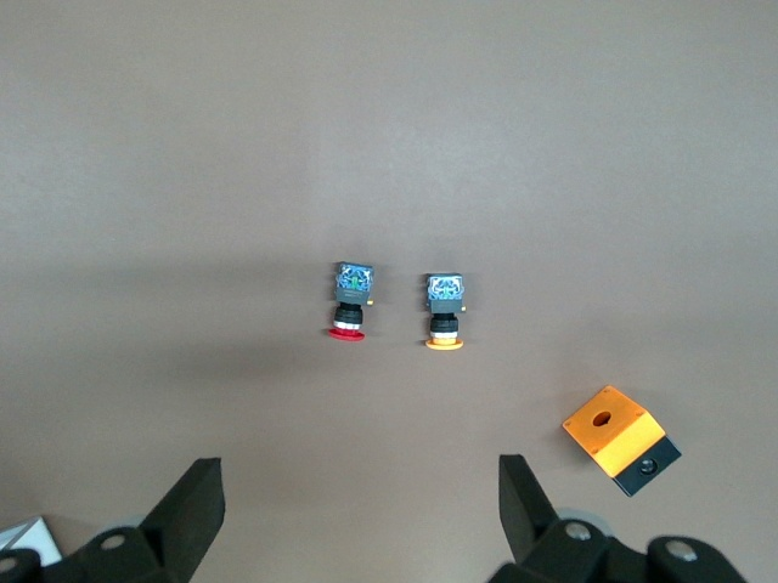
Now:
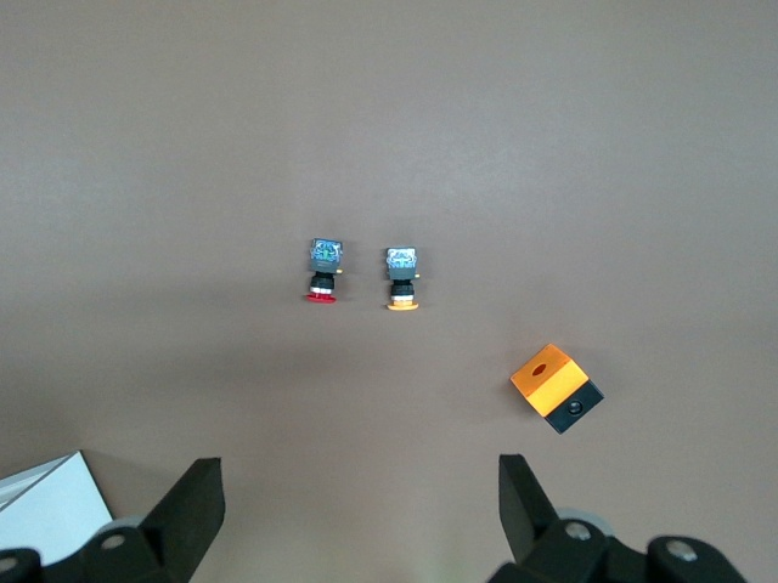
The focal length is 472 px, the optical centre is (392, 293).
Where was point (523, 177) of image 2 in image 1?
[588, 193]
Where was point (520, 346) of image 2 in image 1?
[576, 388]
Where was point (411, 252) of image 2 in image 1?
[457, 280]
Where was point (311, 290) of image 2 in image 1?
[335, 325]
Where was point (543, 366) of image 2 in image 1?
[607, 414]
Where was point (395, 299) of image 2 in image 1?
[436, 336]
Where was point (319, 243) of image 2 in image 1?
[346, 268]
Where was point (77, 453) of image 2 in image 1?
[39, 520]
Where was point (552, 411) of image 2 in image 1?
[622, 471]
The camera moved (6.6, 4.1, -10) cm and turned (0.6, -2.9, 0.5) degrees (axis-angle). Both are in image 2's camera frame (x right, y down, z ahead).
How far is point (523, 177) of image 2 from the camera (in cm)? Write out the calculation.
Same point in image 1: (588, 193)
Lens distortion: small
Corrected for the turn = (588, 193) rotated by (-0.6, 2.9, -0.5) degrees = (615, 194)
Parallax in x = 615 − 523 = 92 px
Pixels from centre = 615 − 392 = 223 px
Depth = (focal length × move right − pixels from centre × move ahead) ÷ parallax = (472 × 6.6 − 223 × (-10)) ÷ 92 = (3115.2 − (-2230)) ÷ 92 = 5345.2 ÷ 92 = 58.1 cm
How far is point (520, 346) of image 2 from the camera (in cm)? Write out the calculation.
Same point in image 1: (576, 388)
Lens distortion: small
Corrected for the turn = (576, 388) rotated by (-0.6, 2.9, -0.5) degrees = (605, 394)
Parallax in x = 605 − 520 = 85 px
Pixels from centre = 605 − 392 = 213 px
Depth = (focal length × move right − pixels from centre × move ahead) ÷ parallax = (472 × 6.6 − 213 × (-10)) ÷ 85 = (3115.2 − (-2130)) ÷ 85 = 5245.2 ÷ 85 = 61.7 cm
